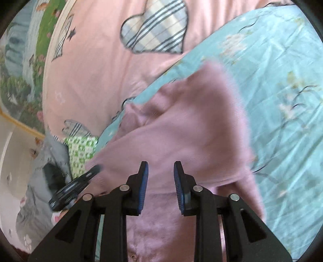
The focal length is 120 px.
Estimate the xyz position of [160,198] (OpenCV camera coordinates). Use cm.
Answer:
(0.0, 12.5, 22.0)

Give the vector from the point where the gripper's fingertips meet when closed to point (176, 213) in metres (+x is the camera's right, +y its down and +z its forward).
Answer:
(0.028, 0.104, 0.057)

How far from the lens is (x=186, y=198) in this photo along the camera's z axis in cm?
7.2

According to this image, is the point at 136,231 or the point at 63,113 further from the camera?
the point at 63,113

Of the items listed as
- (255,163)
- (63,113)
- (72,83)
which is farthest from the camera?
(63,113)

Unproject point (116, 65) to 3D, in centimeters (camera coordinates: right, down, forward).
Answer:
(-12.1, -18.6, 29.0)

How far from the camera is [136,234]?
8.49 inches

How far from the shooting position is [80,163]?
22.35 inches

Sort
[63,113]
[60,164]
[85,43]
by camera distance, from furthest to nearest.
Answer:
[60,164], [63,113], [85,43]

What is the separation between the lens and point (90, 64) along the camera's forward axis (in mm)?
268

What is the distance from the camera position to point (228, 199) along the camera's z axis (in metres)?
0.07

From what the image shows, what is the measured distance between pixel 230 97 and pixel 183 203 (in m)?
0.15

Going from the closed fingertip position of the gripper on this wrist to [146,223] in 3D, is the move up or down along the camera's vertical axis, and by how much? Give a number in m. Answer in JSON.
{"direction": "down", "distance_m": 0.154}

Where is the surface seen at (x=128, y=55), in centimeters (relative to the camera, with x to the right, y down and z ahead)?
(-8.2, -20.6, 27.1)

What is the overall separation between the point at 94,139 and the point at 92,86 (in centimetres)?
33.9

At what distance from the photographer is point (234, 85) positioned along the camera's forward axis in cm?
16.3

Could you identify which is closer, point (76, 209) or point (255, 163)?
point (76, 209)

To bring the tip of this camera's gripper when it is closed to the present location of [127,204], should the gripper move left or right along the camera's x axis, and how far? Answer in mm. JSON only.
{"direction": "left", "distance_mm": 22}

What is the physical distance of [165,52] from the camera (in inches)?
10.79

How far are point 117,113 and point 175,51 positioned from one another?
1.006 feet

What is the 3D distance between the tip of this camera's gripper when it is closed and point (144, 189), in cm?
4.4

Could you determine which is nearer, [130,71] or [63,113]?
[130,71]

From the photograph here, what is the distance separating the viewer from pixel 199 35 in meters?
0.23

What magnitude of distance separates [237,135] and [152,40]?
282mm

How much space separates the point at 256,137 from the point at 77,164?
75.3 cm

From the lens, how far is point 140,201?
0.07m

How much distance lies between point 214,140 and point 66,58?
0.42 meters
